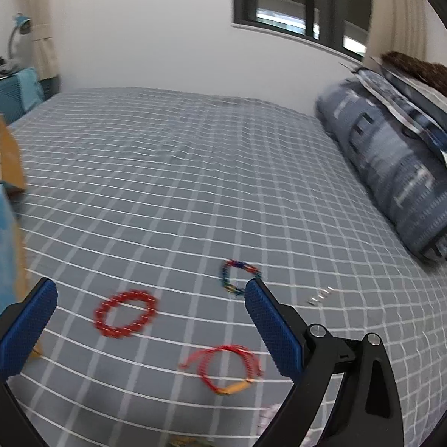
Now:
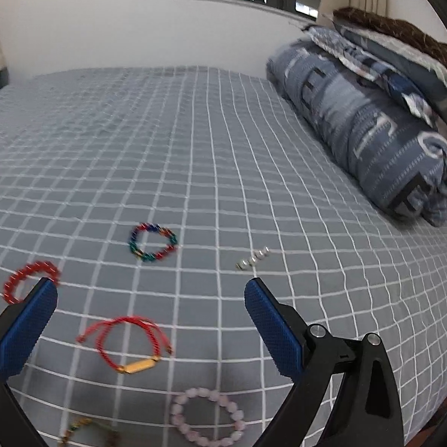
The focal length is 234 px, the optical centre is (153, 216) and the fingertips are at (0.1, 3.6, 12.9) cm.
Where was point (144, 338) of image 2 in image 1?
[240, 364]
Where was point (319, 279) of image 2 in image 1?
[366, 314]
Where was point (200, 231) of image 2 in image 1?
[278, 269]
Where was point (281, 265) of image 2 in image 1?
[339, 302]
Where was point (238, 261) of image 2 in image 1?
[308, 297]
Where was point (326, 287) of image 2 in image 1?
[372, 321]
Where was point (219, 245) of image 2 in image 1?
[294, 283]
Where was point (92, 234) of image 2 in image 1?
[184, 266]
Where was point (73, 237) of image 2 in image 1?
[167, 267]
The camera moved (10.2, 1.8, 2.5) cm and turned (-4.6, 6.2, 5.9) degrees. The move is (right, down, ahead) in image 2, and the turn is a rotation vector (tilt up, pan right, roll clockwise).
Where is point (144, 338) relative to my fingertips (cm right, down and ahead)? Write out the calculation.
Same point in image 1: (240, 364)
Lens distortion: too large to triangulate
Depth ~ 22.0 cm
Right of the camera ~ -0.9 cm
Down from the camera ~ 12.8 cm
Offset = (right, down, depth) - fingertips = (-0.9, 12.8, 22.0) - (0.1, 3.6, 12.9) = (-1.0, 9.2, 9.1) cm
Would closing now pinch that exact spot? no
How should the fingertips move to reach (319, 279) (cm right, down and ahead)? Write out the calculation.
Same point in image 1: (366, 314)
Lens distortion: too large to triangulate
Depth ~ 25.3 cm
Right of the camera ~ 22.8 cm
Down from the camera ~ 8.6 cm
Offset = (right, down, depth) - fingertips = (22.8, 8.6, 25.3) - (0.1, 3.6, 12.9) = (22.7, 5.0, 12.4) cm
Would closing now pinch that exact spot? no
